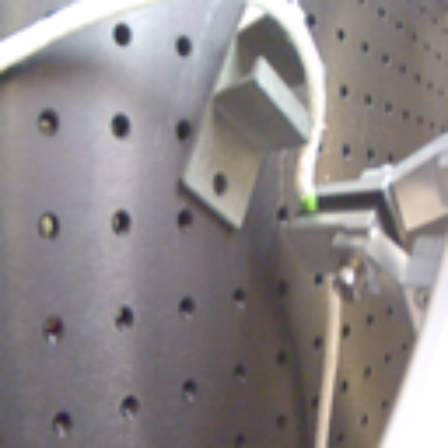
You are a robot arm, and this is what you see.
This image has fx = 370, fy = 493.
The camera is 11.8 cm above the table.
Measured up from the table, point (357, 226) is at 5.4 cm.
